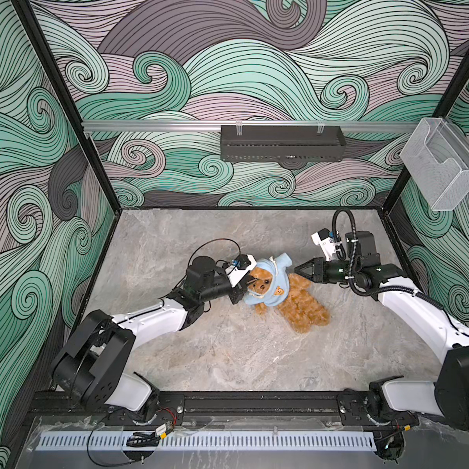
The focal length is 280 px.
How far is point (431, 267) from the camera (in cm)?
100.0
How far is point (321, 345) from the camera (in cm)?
86.4
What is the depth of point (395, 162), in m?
1.101
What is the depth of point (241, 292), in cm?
73.2
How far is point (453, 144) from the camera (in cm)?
85.7
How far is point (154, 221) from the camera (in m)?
1.193
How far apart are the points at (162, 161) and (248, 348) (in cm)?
74.4
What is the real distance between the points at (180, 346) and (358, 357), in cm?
53.3
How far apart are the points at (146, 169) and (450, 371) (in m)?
1.083
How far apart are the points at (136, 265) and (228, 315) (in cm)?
39.7
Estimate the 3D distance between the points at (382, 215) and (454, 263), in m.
0.394
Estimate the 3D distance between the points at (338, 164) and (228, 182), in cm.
44.1
